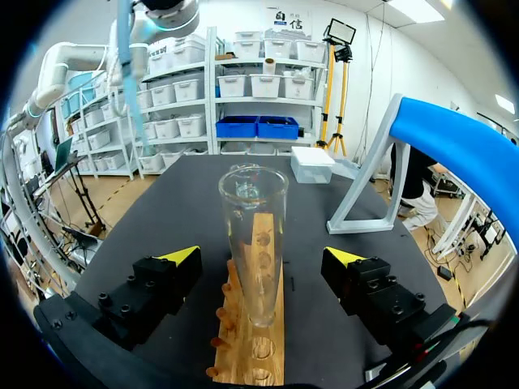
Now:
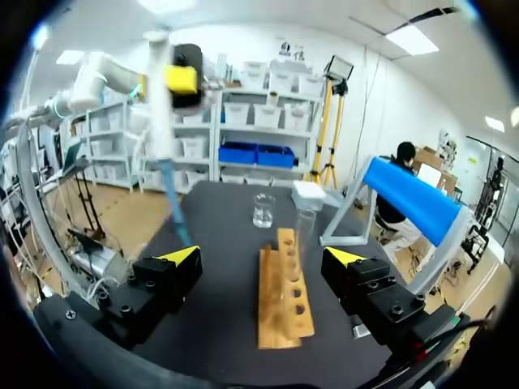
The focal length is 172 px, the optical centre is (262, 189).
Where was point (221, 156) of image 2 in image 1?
[219, 132]
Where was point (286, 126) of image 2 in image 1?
[287, 95]
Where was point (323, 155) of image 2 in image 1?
[330, 124]
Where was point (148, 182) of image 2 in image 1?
[147, 167]
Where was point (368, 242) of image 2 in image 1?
[393, 227]
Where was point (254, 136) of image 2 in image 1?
[254, 109]
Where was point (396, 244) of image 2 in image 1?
[412, 222]
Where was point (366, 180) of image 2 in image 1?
[393, 132]
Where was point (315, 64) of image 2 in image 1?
[314, 31]
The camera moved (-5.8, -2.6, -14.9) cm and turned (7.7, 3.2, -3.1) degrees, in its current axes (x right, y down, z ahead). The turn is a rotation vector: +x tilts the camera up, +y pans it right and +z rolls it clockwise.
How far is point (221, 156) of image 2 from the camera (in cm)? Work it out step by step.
In image 1: (219, 132)
Lens distortion: small
Without the rotation = (219, 132) rotated by (-7.7, -3.2, 3.1) degrees = (213, 154)
Parallax in x = 213 - 221 = -8 px, too small to triangulate
Depth by eye ≈ 186.4 cm
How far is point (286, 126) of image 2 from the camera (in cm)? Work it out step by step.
In image 1: (287, 95)
Lens distortion: too large to triangulate
Depth by eye ≈ 176.4 cm
